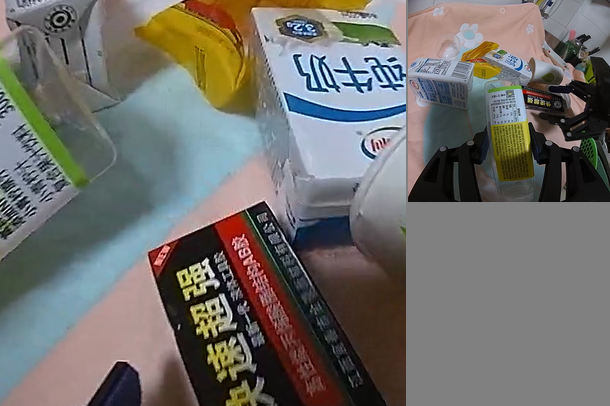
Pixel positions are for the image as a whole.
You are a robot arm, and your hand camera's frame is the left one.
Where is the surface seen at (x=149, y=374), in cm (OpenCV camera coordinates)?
(-1.9, 5.5, 13.8)

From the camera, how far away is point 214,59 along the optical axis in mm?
185

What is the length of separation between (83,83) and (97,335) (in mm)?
112

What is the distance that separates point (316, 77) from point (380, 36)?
1.95 inches

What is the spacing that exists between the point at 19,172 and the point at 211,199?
81 millimetres

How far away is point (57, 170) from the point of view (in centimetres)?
12.6

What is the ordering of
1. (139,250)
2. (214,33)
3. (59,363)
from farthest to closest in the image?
(214,33), (139,250), (59,363)

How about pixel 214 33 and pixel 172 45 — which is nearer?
pixel 214 33

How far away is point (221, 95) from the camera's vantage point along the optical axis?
0.191 metres

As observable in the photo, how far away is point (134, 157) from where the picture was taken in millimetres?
193

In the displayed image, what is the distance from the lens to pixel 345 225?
5.75 inches

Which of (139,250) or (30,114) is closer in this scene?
(30,114)

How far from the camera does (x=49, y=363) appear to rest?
0.463ft

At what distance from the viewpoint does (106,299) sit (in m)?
0.154

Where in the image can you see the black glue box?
[289, 397]

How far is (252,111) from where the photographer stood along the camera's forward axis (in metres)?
0.203

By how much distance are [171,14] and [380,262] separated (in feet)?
0.518

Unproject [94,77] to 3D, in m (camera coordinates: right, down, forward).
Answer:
(-0.051, -0.057, 0.196)
